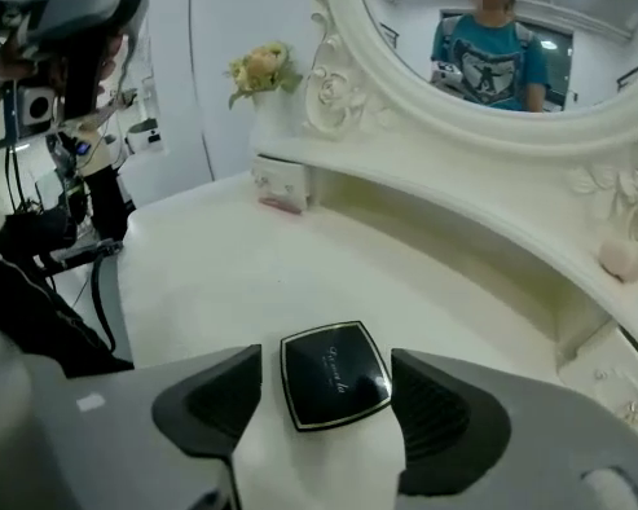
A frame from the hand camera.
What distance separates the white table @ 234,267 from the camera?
21.3 centimetres
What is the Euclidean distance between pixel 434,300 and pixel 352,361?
11.4 centimetres
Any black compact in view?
yep
